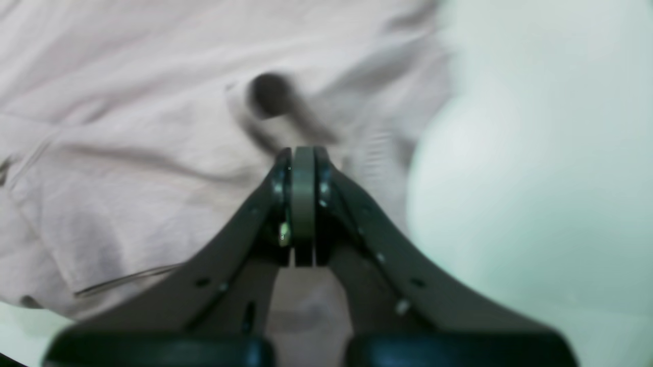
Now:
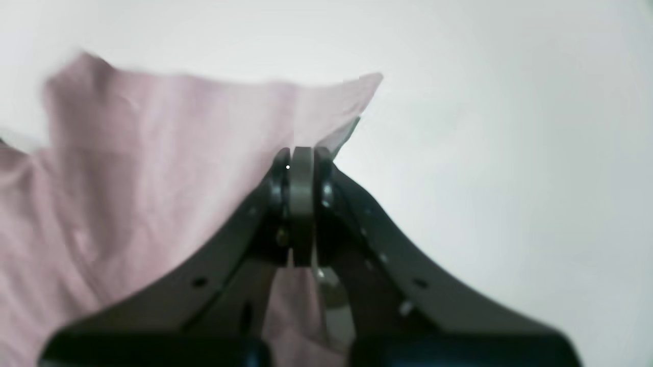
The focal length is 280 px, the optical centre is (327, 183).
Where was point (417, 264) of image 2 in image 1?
on the gripper
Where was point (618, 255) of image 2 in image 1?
out of view
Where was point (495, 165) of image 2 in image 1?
out of view
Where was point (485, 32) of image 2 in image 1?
out of view
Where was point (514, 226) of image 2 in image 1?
out of view
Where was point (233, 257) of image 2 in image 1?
on the gripper
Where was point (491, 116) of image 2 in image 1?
out of view
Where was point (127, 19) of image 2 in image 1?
out of view
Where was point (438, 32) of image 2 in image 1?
out of view
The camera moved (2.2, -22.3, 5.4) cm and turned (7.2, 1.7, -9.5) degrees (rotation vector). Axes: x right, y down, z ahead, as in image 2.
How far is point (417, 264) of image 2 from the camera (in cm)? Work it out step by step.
Match in image 1: it moves with the camera, so can't triangulate
Estimated depth ~ 6.3 cm
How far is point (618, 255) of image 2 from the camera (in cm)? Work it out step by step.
Match in image 1: out of view, so can't triangulate
Estimated depth ~ 15.4 cm
